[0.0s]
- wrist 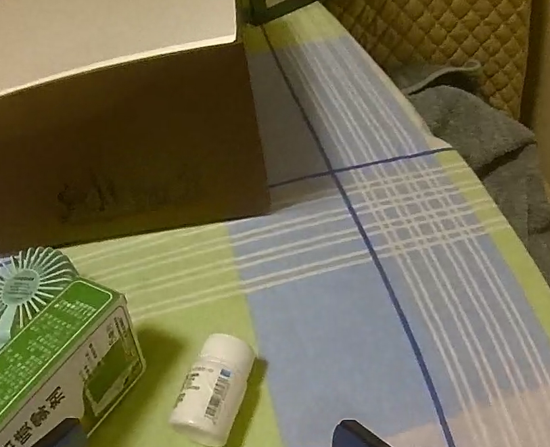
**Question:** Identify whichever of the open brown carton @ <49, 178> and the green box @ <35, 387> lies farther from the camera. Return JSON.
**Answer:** {"value": "open brown carton"}

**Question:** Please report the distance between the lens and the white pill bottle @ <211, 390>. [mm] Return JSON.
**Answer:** {"value_mm": 207}

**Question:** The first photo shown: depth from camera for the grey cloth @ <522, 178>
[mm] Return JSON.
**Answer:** {"value_mm": 636}

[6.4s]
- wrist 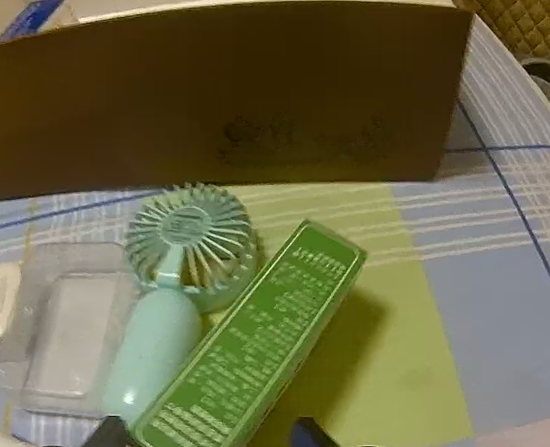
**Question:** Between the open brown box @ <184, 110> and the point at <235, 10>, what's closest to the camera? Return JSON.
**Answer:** {"value": "point at <235, 10>"}

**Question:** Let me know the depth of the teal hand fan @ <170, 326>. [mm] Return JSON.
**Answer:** {"value_mm": 216}

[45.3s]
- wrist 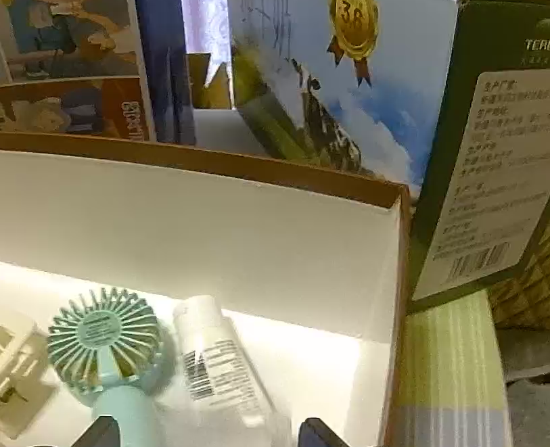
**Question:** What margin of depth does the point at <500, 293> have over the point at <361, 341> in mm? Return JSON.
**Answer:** {"value_mm": 207}

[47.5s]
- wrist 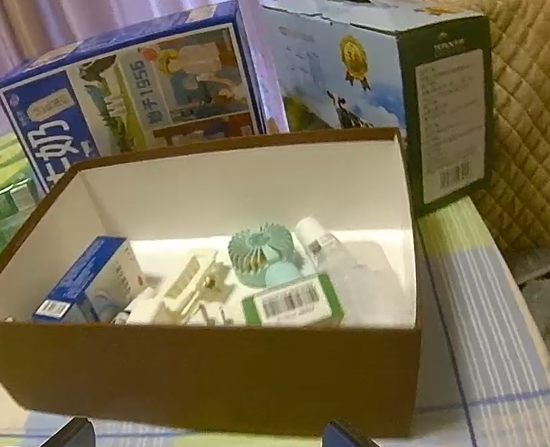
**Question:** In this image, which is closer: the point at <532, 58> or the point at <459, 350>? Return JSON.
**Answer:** {"value": "point at <459, 350>"}

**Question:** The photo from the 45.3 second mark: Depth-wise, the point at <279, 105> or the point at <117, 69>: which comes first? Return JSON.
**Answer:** {"value": "point at <117, 69>"}

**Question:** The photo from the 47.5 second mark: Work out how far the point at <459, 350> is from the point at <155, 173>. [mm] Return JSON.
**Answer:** {"value_mm": 340}

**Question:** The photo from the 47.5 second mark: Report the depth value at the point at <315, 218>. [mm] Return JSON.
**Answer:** {"value_mm": 522}

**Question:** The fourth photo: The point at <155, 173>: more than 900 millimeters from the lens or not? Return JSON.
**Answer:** {"value": false}

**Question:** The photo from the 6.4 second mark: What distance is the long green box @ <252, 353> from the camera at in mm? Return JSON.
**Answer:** {"value_mm": 151}

